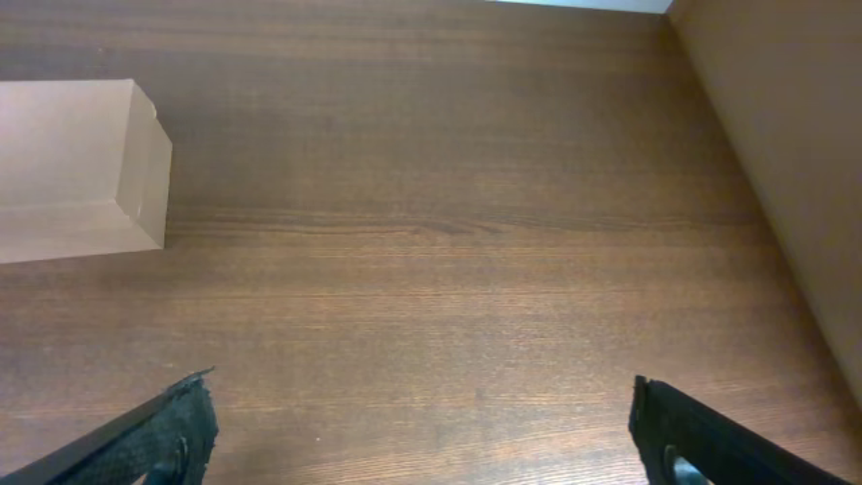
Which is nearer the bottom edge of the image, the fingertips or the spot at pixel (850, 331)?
the fingertips
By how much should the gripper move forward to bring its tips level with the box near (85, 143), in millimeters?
292
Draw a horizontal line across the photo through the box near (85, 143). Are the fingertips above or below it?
below
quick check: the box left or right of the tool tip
left
